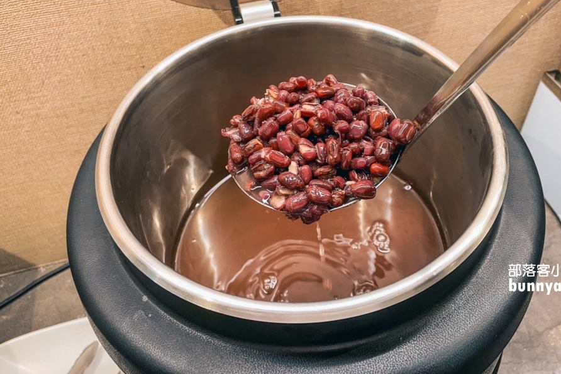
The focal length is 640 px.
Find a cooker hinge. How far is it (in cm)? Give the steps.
Pixel: (254, 7)
Edges: (231, 9), (278, 7)
Size in the image = √((278 − 231)² + (9 − 7)²) = 47 px
Real size ≈ 3.4 cm
Depth = focal length × real size / size in the image = 640 × 3.4 / 47 = 46.3 cm
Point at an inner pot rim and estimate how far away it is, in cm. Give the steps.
Pixel: (297, 308)
Edges: (99, 207), (501, 201)
Size in the image = √((501 − 99)² + (207 − 201)²) = 402 px
Real size ≈ 21.0 cm
Depth = focal length × real size / size in the image = 640 × 21.0 / 402 = 33.4 cm
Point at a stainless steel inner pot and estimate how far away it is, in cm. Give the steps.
Pixel: (224, 85)
Edges: (99, 154), (501, 136)
Size in the image = √((501 − 99)² + (154 − 136)²) = 402 px
Real size ≈ 27.8 cm
Depth = focal length × real size / size in the image = 640 × 27.8 / 402 = 44.3 cm
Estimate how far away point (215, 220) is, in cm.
48.0
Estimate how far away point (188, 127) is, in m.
0.47
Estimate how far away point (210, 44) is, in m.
0.44
